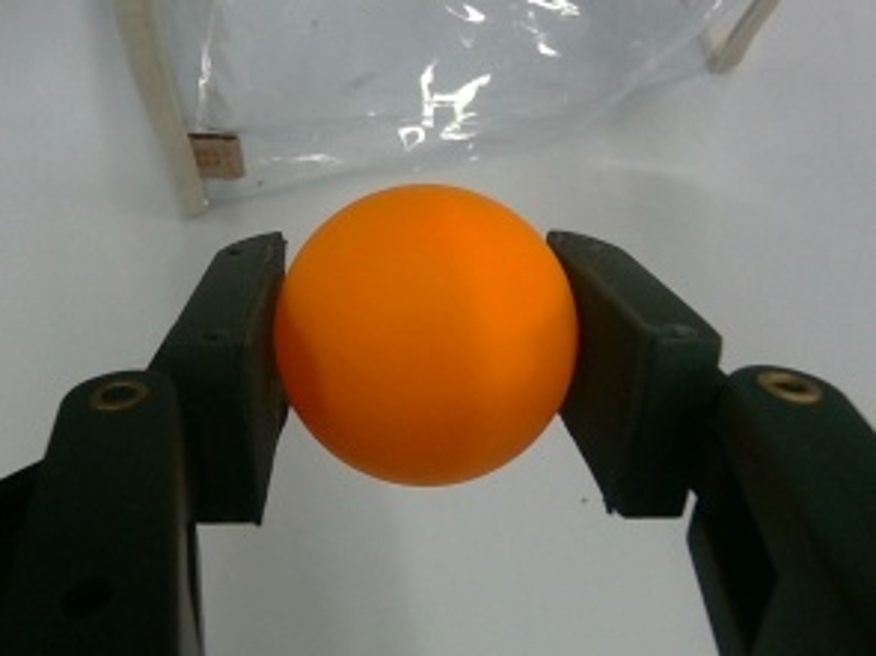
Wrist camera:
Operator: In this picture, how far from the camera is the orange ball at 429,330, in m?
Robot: Depth: 0.08 metres.
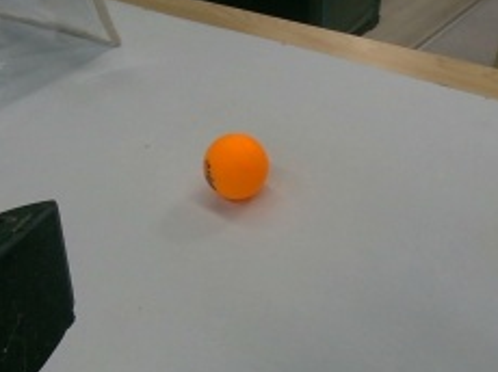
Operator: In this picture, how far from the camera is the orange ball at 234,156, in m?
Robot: Depth: 0.27 metres.
